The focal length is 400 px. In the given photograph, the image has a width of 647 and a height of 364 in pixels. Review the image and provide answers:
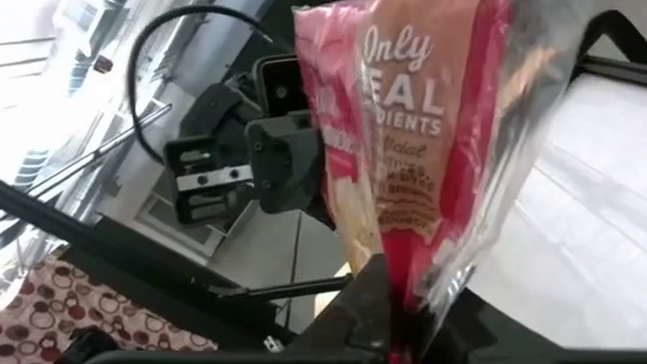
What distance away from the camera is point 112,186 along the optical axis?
16.616ft

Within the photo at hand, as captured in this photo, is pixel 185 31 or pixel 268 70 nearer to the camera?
pixel 268 70

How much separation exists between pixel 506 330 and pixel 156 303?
3.279m

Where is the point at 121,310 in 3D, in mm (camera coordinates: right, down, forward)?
(-1373, 878, 2767)

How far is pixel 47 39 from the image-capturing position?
3.896 meters

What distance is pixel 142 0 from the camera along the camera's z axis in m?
4.030

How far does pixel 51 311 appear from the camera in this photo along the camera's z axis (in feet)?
7.431

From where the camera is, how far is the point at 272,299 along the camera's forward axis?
0.757 m

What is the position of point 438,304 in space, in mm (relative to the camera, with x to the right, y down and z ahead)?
(21, 23, 71)

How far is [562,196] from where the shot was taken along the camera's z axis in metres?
0.487

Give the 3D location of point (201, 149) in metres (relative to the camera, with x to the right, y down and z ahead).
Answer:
(-0.080, -0.021, 0.269)

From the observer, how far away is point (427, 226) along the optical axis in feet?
0.287

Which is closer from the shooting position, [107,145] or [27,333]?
[27,333]

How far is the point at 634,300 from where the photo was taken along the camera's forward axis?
0.341 m

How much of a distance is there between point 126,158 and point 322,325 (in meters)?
5.516

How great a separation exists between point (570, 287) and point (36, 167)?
498.7 centimetres

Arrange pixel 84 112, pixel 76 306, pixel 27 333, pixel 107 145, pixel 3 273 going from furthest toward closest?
pixel 107 145 → pixel 84 112 → pixel 3 273 → pixel 76 306 → pixel 27 333

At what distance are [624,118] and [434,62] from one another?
0.529 meters

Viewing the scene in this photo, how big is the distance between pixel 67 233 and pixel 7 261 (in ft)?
13.798

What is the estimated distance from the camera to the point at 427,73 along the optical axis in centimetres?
8.4

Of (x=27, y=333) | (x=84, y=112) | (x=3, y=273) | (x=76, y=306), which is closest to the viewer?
(x=27, y=333)

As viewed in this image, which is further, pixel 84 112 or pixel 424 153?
pixel 84 112

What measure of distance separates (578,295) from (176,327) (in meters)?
2.977
